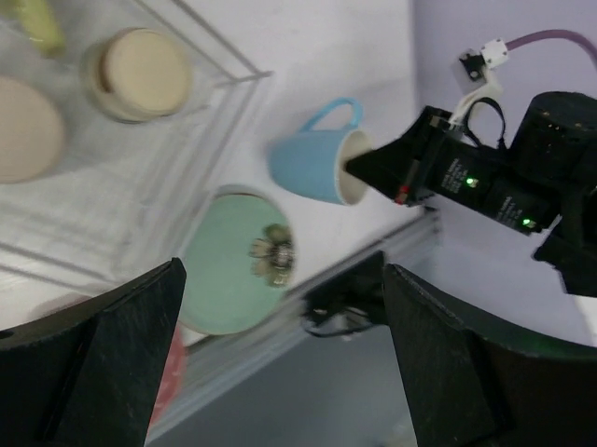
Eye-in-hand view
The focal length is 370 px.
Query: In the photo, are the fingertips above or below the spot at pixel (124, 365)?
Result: Above
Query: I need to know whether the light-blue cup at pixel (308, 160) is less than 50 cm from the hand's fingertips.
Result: Yes
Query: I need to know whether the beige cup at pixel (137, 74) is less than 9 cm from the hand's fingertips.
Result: No
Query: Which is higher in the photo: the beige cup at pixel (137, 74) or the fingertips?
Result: The beige cup at pixel (137, 74)
